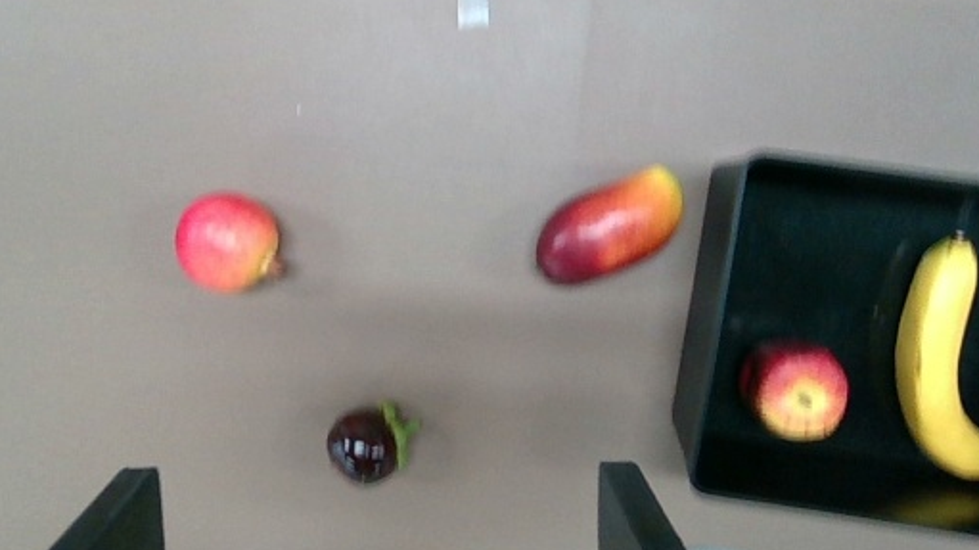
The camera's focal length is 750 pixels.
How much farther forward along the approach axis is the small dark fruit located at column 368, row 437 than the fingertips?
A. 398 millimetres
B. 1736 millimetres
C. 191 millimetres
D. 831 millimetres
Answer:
A
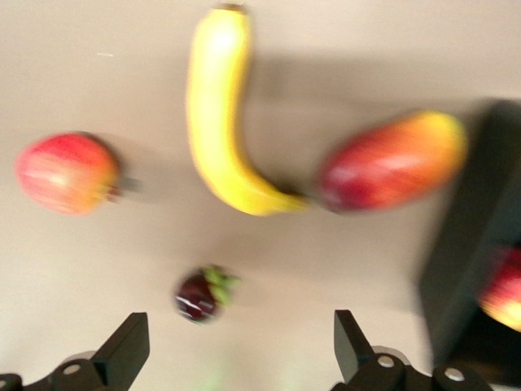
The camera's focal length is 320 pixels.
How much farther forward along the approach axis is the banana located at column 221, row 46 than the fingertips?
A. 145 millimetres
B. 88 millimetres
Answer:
B
